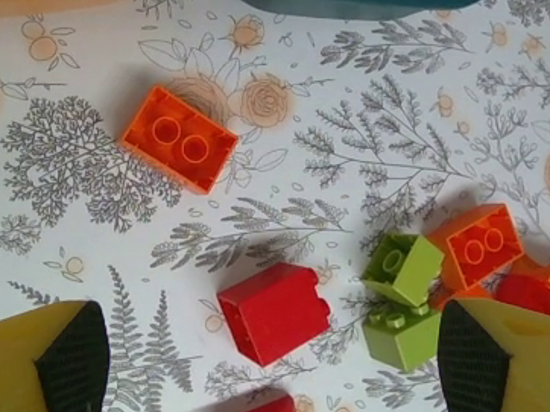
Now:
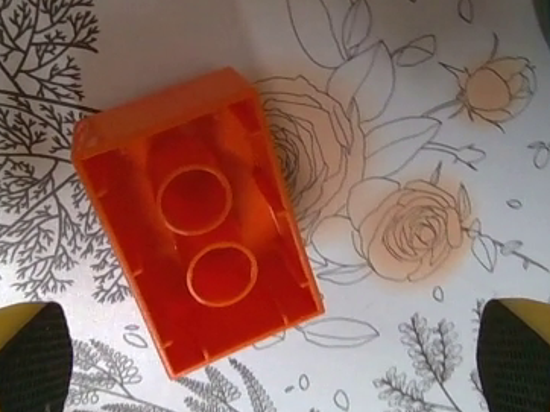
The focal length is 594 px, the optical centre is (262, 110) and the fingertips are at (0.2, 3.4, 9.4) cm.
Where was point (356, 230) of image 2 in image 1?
[241, 116]
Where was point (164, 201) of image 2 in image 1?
[156, 135]
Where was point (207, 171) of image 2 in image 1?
[164, 121]
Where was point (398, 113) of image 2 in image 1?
[219, 65]
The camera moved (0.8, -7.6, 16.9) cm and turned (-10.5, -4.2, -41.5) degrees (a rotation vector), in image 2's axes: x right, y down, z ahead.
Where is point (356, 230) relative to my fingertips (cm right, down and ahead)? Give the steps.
In image 1: (241, 116)
Lens distortion: small
Without the rotation = (241, 116) rotated by (10.5, 4.2, 41.5) degrees = (321, 15)
Disparity in y = 15 - 230 = -215 px
Pixels from centre = 15 - 110 = -95 px
Depth = (focal length * move down - pixels from centre * move ahead) / disparity = (594 * (-7.6) - (-95) * 16.9) / (-215) = (-4514.4 - (-1605.5)) / (-215) = -2908.9 / (-215) = 13.5 cm
Right of the camera = (x - centre x) * depth / focal length = (356 - 262) * 13.5 / 594 = 2.1 cm
Down from the camera = (y - centre y) * depth / focal length = (230 - 110) * 13.5 / 594 = 2.7 cm
Offset = (right, down, depth) - fingertips = (2.1, 2.7, 13.5) - (0.2, 3.4, 9.4) = (1.9, -0.7, 4.1) cm
Between the fingers? no
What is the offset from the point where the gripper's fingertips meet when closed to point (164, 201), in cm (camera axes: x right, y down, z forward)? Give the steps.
In image 1: (156, 135)
Lens distortion: small
Without the rotation = (156, 135) rotated by (10.5, 4.2, 41.5) degrees = (243, -27)
Disparity in y = -27 - 201 = -228 px
Pixels from centre = -27 - 110 = -137 px
Depth = (focal length * move down - pixels from centre * move ahead) / disparity = (594 * (-7.6) - (-137) * 16.9) / (-228) = (-4514.4 - (-2315.3)) / (-228) = -2199.1 / (-228) = 9.6 cm
Right of the camera = (x - centre x) * depth / focal length = (164 - 262) * 9.6 / 594 = -1.6 cm
Down from the camera = (y - centre y) * depth / focal length = (201 - 110) * 9.6 / 594 = 1.5 cm
Offset = (right, down, depth) - fingertips = (-1.6, 1.5, 9.6) - (0.2, 3.4, 9.4) = (-1.8, -1.9, 0.2) cm
Between the fingers? maybe
